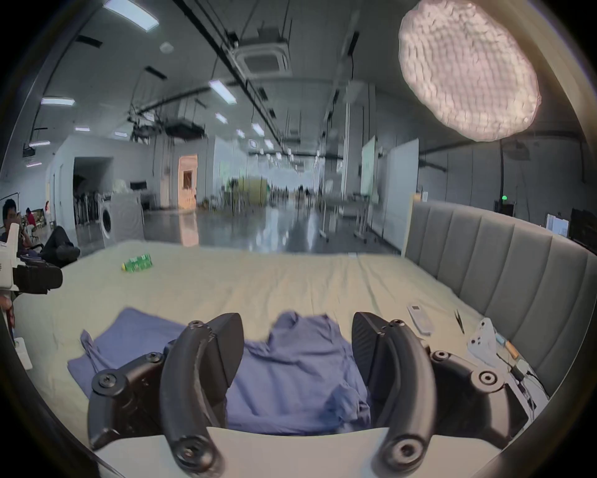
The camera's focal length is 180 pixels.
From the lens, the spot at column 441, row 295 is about 0.52 metres away.
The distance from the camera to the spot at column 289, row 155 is 6.64 metres.
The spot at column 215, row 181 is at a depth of 6.20 metres.
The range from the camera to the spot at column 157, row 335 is 0.30 metres.
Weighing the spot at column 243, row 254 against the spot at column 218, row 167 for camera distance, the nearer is the spot at column 243, row 254.
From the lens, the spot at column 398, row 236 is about 2.65 metres away.
